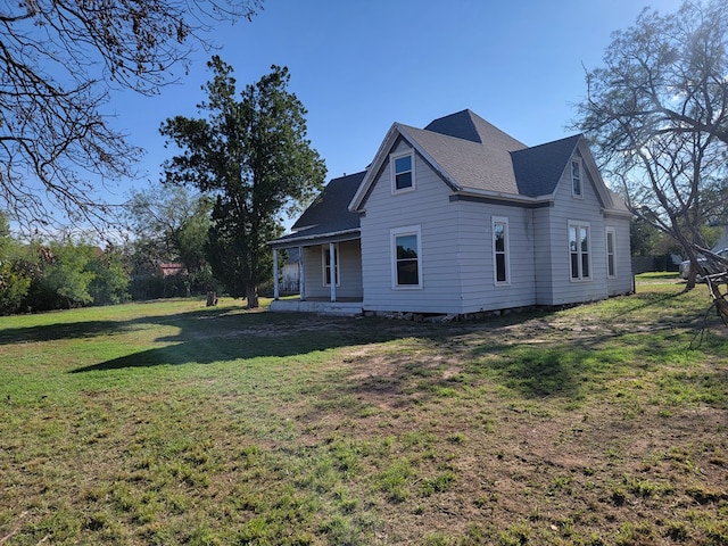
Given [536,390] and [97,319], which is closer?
[536,390]

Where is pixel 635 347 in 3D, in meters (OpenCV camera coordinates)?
(4.63, 1.27, 7.83)

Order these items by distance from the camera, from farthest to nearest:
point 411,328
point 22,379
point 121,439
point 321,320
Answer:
point 321,320 > point 411,328 > point 22,379 > point 121,439

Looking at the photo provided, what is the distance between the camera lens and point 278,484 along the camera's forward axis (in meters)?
3.48

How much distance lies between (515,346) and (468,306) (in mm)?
3978

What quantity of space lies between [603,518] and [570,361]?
443 cm

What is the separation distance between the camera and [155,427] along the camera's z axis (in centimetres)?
485

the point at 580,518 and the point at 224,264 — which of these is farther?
the point at 224,264

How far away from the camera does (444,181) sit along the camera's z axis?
12.3m

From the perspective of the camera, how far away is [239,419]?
497 centimetres

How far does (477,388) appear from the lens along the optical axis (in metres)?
5.79

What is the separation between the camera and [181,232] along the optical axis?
130 ft

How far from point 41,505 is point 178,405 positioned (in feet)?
7.35

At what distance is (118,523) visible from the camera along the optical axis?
3.06m

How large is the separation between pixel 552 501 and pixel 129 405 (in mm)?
4946

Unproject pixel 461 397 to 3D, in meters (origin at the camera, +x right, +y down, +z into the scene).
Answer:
(1.15, 1.47, 5.43)

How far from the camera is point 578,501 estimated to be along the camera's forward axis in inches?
121

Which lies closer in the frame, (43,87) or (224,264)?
(43,87)

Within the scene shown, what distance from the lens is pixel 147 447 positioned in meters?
4.32

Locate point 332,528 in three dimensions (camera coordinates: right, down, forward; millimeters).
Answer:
(-196, 1602, 2879)

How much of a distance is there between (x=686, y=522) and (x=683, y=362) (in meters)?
4.62

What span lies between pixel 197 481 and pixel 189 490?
104mm

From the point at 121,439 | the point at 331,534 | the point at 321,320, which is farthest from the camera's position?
the point at 321,320
